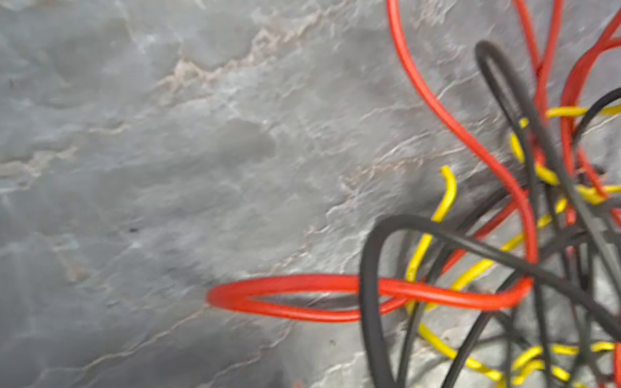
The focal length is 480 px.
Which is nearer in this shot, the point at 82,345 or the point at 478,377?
the point at 82,345

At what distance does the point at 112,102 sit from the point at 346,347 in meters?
0.087

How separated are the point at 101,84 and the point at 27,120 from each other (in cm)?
1.7

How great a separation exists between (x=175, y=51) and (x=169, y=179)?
3.2 cm

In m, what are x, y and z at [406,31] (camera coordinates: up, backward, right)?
(0.051, -0.161, 0.033)

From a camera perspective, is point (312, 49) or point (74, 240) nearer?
point (74, 240)

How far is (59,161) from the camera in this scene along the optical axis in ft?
0.438

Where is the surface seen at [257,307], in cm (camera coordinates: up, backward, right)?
(-2.7, -12.6, -1.2)

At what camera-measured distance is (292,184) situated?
0.146 meters

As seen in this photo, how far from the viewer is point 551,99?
0.570 ft

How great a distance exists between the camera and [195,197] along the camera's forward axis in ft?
0.457

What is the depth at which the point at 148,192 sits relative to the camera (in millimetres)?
137

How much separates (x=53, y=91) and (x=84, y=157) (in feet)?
0.052

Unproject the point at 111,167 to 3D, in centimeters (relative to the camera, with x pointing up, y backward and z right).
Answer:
(0.6, -13.6, -4.7)

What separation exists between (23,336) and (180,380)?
0.113ft

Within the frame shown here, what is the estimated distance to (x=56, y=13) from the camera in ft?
0.451

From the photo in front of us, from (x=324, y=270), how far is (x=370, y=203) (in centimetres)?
2.4

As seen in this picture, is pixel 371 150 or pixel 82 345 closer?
pixel 82 345

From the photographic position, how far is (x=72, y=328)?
0.129m

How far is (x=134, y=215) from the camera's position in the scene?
0.135 metres

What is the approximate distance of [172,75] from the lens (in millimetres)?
142
